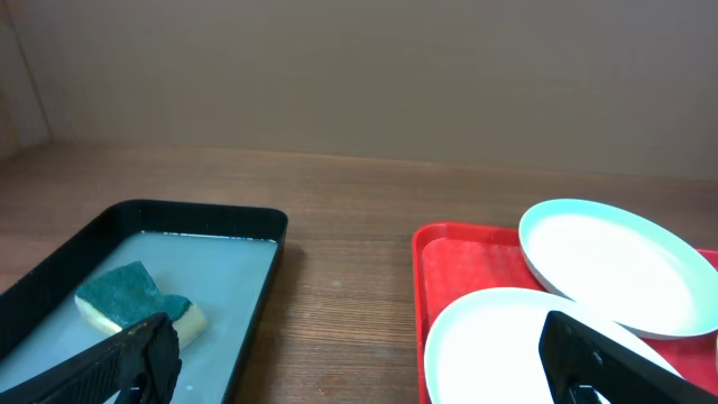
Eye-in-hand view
1. Is the sponge seen at [120, 297] still farther away than 40 cm along the line the tool tip is pointing? Answer yes or no.
no
2. How far must I translate sideways so my jaws align with the tray seen at [467, 254], in centimeters?
11.8 cm to the right
3. left or right of the gripper, the sponge seen at [120, 297]?
left
4. Along the gripper's pointing direction, would the tray seen at [467, 254] lie beyond a 10 cm advance? Answer yes or no.
yes
